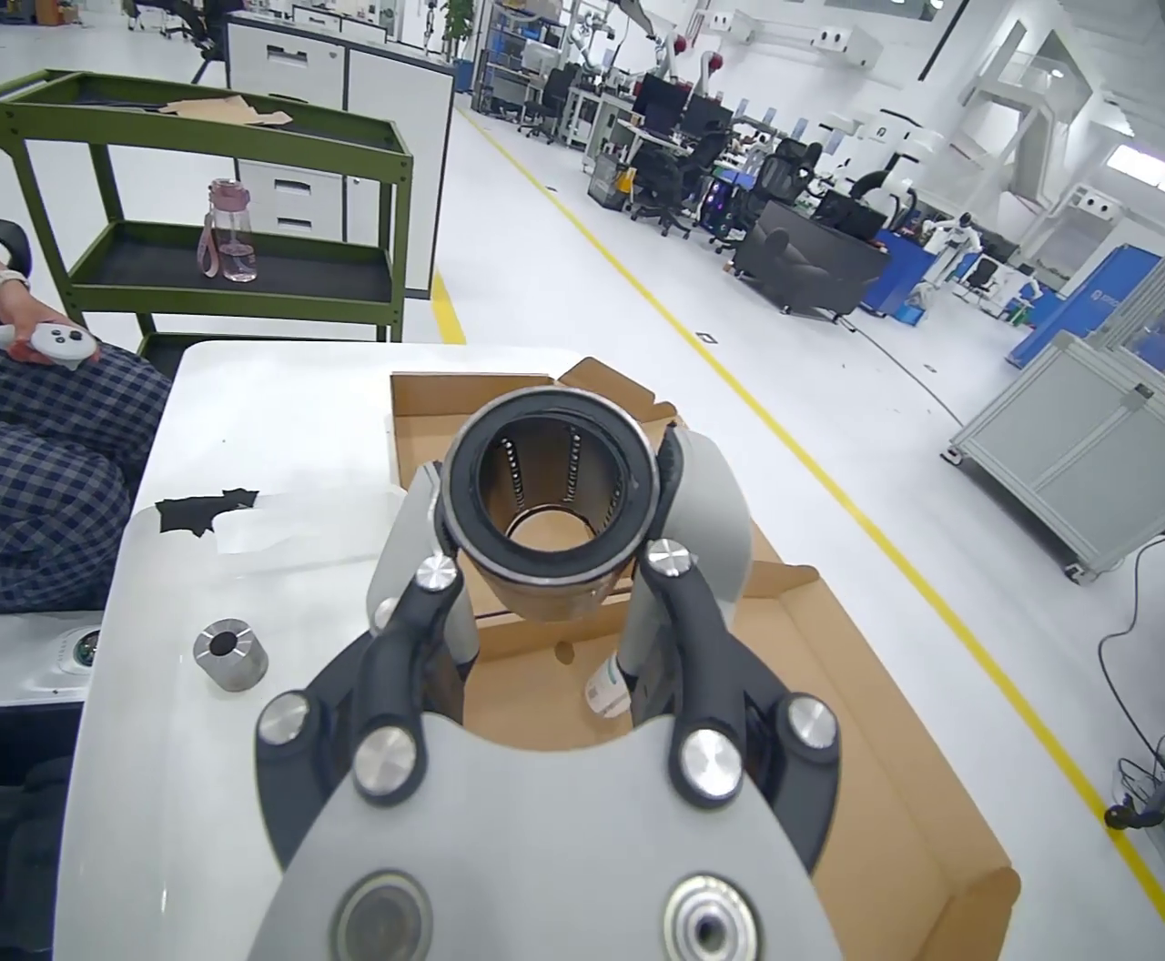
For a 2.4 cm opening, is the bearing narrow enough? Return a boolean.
False
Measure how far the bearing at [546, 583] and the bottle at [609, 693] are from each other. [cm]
30.7
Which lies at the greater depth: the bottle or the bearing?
bottle
